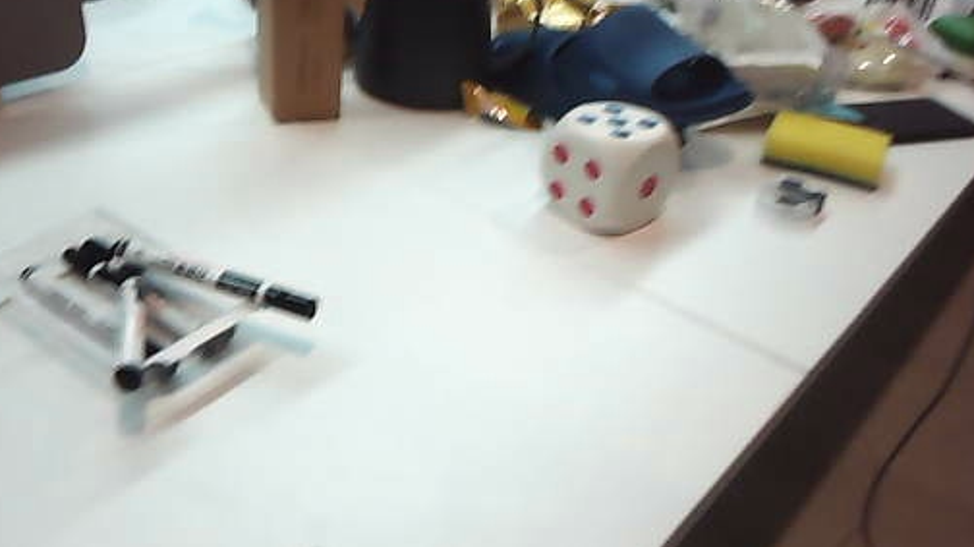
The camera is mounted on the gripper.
Prompt: Distance of the yellow sponge @ (828, 147) relative to the dark jug @ (428, 6)?
Response: Straight line: 39.2cm.

Prompt: Let's figure out how wide the yellow sponge is.
Response: 4.7cm, roughly.

Prompt: For my lab report, what is the width of the big dice?
Response: 11.1cm

Prompt: For the markers and the yellow sponge, which is farther from the camera?
Response: The farther one is the yellow sponge.

Prompt: What's the depth of the dark jug in this frame?
Response: Close to 84.1cm.

